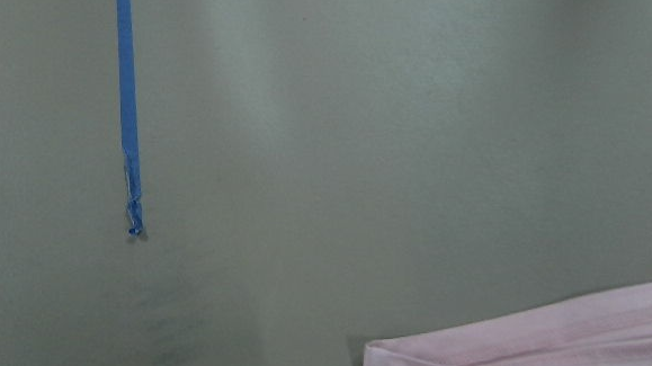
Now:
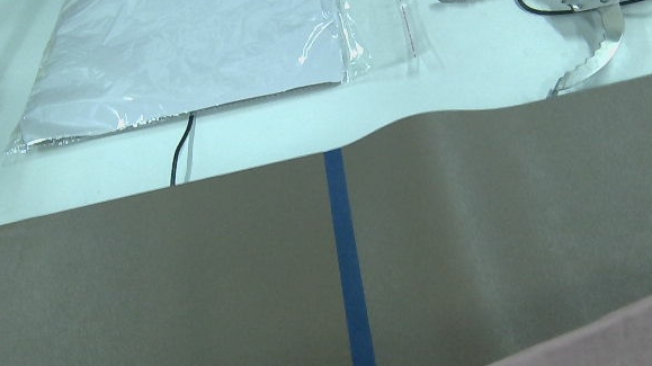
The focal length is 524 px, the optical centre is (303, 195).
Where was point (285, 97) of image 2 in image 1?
out of view
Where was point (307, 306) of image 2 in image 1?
[91, 18]
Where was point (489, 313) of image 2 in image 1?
[207, 23]
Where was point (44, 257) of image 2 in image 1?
out of view
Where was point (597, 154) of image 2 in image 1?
out of view
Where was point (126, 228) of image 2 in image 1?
out of view
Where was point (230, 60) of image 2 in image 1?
out of view
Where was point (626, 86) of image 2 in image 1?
out of view
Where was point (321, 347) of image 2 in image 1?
[98, 41]
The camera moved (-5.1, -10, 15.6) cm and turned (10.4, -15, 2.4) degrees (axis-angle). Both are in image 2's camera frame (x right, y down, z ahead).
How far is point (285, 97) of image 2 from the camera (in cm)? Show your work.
In image 1: out of view, so can't triangulate
Depth by eye ≈ 47.6 cm
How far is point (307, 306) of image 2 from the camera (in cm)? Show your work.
In image 1: (91, 18)
Lens distortion: small
Without the rotation = (91, 18) rotated by (-10.4, 15, -2.4) degrees = (239, 133)
Parallax in y = 133 − 306 = -173 px
Pixels from centre = 133 − 195 = -62 px
Depth = (focal length × move down − pixels from centre × move ahead) ÷ parallax = (524 × (-10) − (-62) × 15.6) ÷ (-173) = (-5240 − (-967.2)) ÷ (-173) = -4272.8 ÷ (-173) = 24.7 cm
